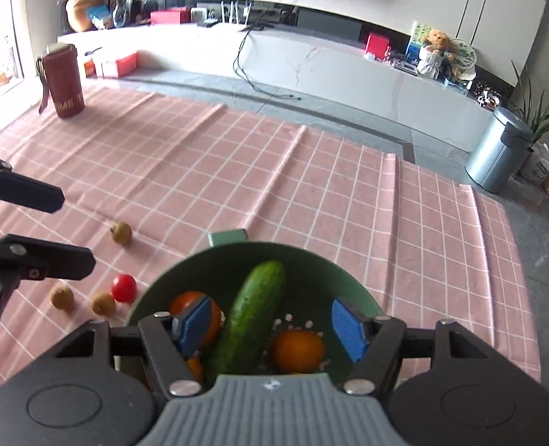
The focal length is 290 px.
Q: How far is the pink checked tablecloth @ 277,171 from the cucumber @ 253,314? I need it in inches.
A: 10.4 inches.
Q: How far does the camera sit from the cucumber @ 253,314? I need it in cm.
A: 21.6 centimeters.
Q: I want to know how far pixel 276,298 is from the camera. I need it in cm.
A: 22.7 centimeters.
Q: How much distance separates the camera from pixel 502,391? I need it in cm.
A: 4.3 centimeters.
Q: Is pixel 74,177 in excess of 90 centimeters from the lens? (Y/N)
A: N.
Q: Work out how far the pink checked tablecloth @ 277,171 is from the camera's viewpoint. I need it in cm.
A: 43.6 centimeters.
